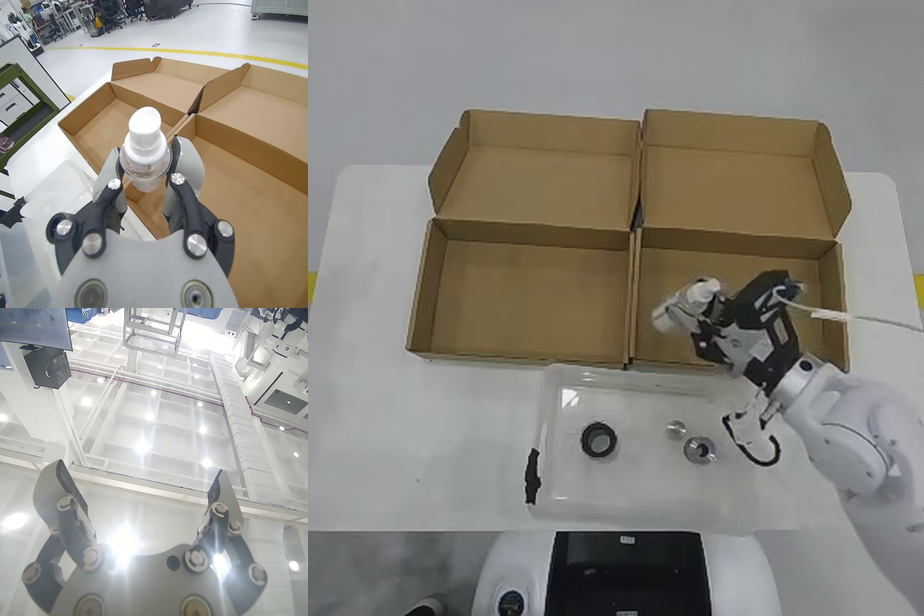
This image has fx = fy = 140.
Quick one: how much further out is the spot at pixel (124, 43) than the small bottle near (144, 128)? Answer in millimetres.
2363 mm
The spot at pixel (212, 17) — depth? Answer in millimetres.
2015 mm
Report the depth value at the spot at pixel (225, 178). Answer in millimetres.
264 mm
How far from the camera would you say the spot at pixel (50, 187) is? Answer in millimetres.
265 mm
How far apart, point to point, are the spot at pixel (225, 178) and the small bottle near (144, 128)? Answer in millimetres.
242 mm
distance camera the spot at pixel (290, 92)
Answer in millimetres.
296 mm
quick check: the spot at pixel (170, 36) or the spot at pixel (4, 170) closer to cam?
the spot at pixel (4, 170)
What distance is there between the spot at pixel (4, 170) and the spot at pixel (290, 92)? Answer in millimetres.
1728 mm
